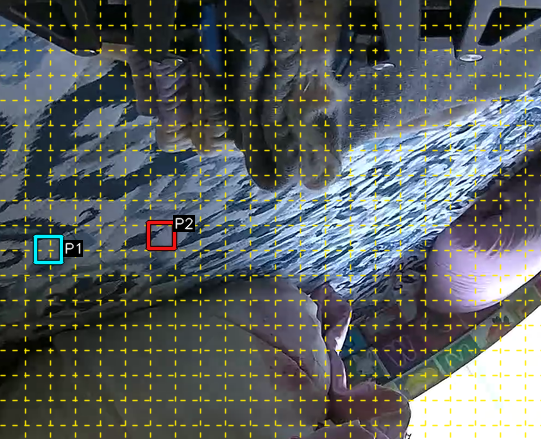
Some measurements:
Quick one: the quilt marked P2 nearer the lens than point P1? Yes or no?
no
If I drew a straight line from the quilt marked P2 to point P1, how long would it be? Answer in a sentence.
Taking depth into account, the quilt marked P2 and point P1 are 10.5 cm apart.
